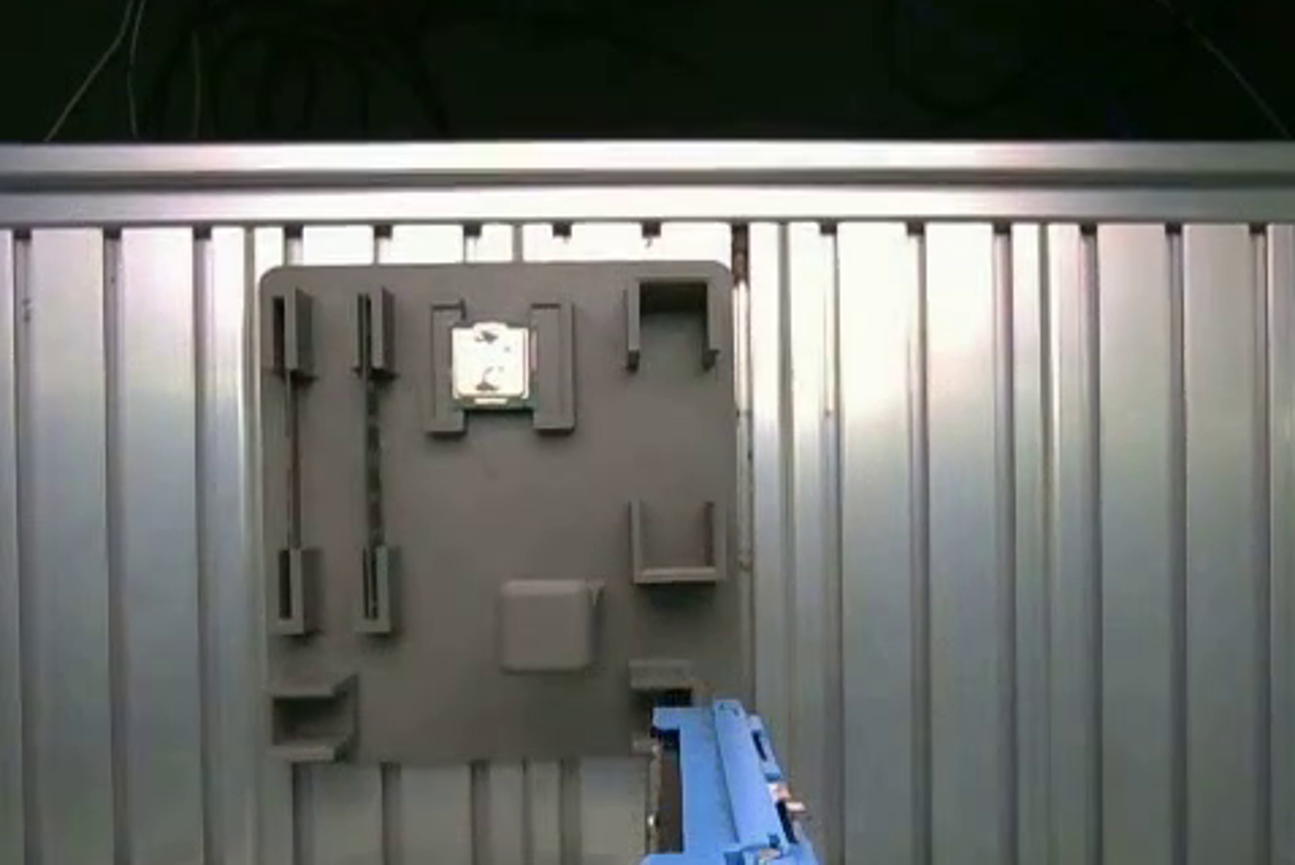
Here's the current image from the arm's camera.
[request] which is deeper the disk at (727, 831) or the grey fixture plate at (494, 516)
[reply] grey fixture plate
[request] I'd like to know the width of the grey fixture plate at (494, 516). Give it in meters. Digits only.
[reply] 0.204
